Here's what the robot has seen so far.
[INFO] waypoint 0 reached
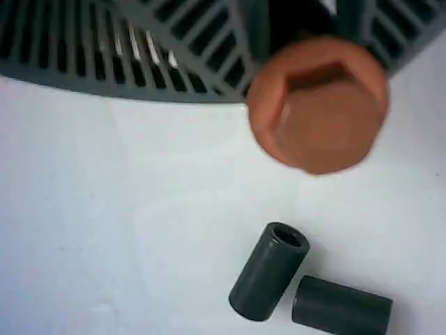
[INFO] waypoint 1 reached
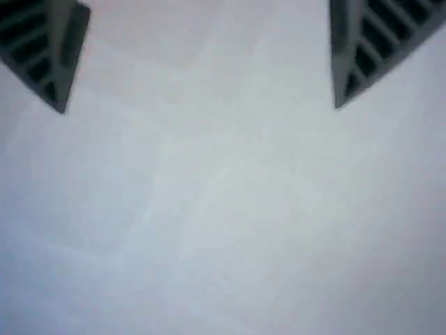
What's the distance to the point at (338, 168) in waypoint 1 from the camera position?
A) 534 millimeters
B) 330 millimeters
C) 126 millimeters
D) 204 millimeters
D
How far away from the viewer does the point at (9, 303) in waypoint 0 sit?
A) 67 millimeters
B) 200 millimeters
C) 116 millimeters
B
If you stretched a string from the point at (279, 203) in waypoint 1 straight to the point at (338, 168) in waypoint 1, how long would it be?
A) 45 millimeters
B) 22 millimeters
A
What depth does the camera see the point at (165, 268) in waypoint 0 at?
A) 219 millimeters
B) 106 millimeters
A
